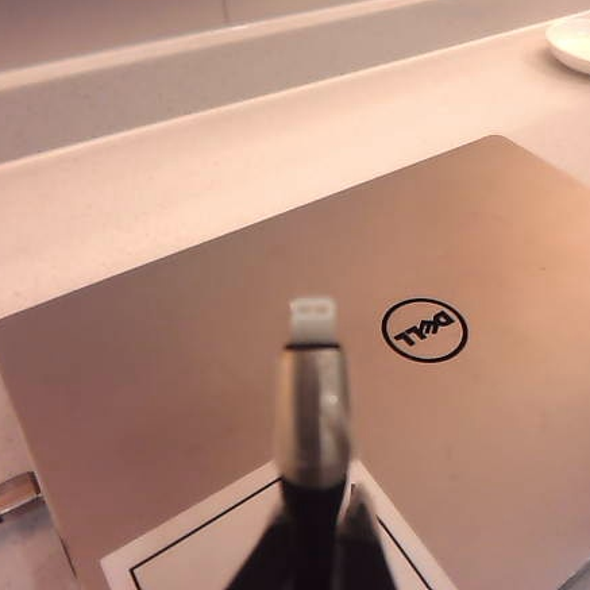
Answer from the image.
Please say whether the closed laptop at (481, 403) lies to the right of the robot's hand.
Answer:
yes
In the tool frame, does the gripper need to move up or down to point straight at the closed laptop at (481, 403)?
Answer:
down
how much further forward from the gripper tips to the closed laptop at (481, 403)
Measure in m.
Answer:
0.132 metres
